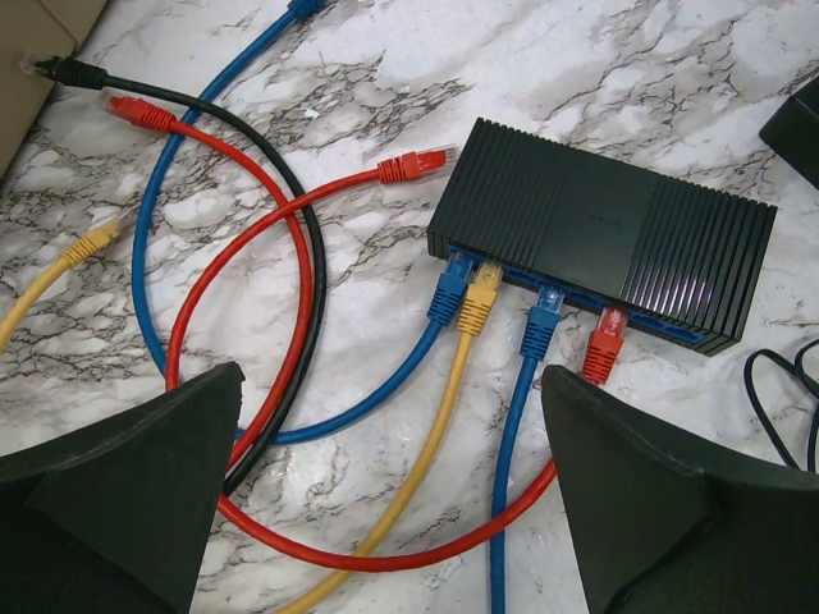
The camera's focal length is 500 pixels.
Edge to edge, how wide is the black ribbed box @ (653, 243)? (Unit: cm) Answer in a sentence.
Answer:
To grasp the black ribbed box @ (653, 243), the gripper must open about 7 cm.
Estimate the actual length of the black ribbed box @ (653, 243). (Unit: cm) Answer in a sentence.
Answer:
The real-world length of the black ribbed box @ (653, 243) comes to approximately 14 cm.
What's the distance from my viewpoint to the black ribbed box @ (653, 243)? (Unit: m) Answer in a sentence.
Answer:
From the viewpoint of this photo, the black ribbed box @ (653, 243) is 0.22 m away.
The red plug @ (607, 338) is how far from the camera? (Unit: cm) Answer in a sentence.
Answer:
The red plug @ (607, 338) has a depth from the camera of 22 cm.
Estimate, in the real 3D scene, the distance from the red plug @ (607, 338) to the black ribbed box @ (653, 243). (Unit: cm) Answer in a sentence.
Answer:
Taking depth into account, the red plug @ (607, 338) and the black ribbed box @ (653, 243) are 5 cm apart.
